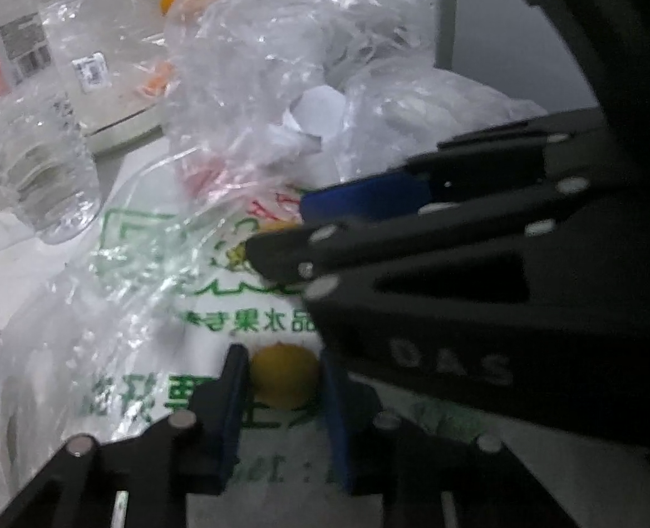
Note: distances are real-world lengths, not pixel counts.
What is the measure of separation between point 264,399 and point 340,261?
0.063 metres

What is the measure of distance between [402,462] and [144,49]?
31.4 cm

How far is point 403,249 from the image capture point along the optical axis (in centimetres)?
6.5

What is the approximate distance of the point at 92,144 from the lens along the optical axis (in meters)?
0.211

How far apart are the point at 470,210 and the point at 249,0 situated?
15.0 cm

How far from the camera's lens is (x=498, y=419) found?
11.3 cm

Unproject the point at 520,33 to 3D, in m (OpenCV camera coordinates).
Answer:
(0.283, -0.315, 0.333)

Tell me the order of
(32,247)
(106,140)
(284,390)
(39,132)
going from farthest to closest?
(106,140) > (32,247) > (39,132) > (284,390)

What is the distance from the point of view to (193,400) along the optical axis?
84 mm

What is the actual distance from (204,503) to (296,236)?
9.9cm

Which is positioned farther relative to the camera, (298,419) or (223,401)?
(298,419)

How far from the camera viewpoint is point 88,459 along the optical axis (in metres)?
0.051

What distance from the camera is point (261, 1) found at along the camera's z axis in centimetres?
12.9

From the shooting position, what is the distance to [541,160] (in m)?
0.086

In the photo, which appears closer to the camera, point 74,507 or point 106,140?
point 74,507

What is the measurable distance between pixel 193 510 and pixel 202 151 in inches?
5.98

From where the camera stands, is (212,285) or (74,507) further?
(212,285)

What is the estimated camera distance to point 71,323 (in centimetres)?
11.8

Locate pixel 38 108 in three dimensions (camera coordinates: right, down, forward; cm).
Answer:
(-15.3, -8.8, 12.2)

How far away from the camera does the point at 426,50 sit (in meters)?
0.162

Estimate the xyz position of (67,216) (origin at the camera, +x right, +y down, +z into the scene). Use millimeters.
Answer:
(-163, -32, 170)

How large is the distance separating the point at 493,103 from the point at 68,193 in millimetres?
254

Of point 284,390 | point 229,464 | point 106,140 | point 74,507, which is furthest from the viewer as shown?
point 106,140
